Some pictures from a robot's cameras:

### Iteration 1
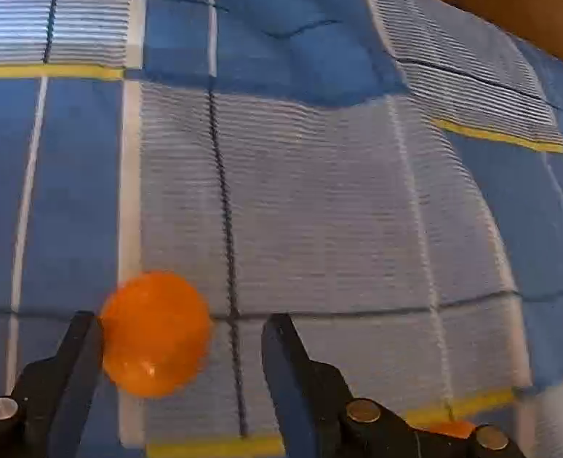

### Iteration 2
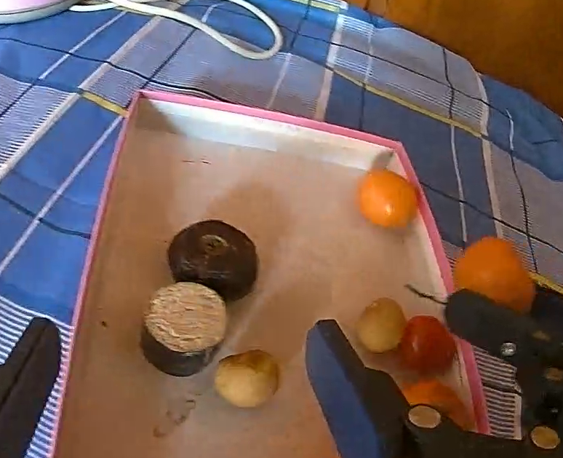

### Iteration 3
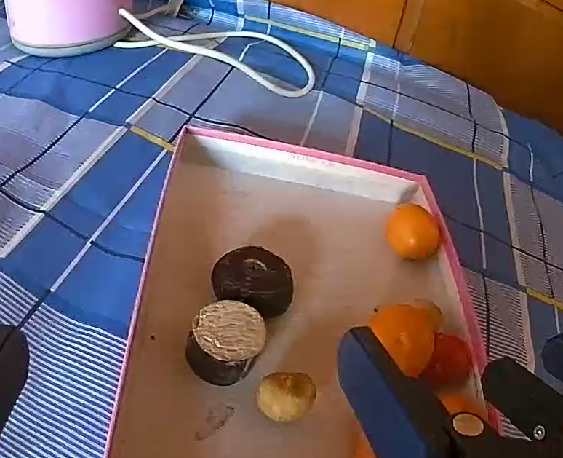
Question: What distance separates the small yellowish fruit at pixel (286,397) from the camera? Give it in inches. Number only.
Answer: 7.4

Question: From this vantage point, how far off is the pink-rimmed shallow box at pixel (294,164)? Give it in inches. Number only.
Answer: 12.5

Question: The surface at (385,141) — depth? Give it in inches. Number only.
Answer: 15.9

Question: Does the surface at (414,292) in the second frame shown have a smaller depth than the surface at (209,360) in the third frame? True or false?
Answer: false

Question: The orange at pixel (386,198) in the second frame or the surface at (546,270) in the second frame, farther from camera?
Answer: surface at (546,270) in the second frame

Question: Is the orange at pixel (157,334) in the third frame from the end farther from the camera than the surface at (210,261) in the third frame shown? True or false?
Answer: false

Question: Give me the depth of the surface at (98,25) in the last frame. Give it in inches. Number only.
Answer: 15.4

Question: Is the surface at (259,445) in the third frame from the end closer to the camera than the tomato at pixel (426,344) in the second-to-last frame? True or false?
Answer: true

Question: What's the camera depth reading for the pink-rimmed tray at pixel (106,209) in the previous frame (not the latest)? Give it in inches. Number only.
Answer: 7.8

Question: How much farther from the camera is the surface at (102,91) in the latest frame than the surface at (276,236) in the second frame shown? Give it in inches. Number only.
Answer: 4.0

